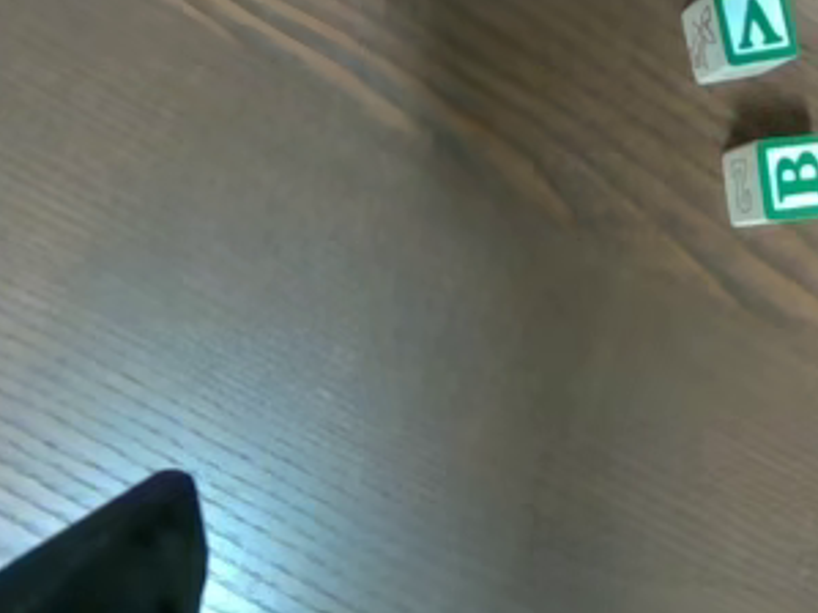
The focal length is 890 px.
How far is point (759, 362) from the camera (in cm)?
35.0
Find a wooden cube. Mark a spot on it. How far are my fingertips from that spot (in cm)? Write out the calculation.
Where the fingertips would meet: at (531, 524), depth: about 9.5 cm
Wooden cube: at (737, 17), depth: about 32.6 cm
Forward = object depth - fingertip depth = 32.6 - 9.5 = 23.1 cm
Right of the fingertips: about 7.3 cm
Down from the fingertips: about -10.4 cm
Straight-line distance = sqrt(forward^2 + right^2 + down^2) = sqrt(23.1^2 + 7.3^2 + (-10.4)^2) = 26.4 cm
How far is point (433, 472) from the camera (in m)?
0.321
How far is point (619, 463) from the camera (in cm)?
33.6
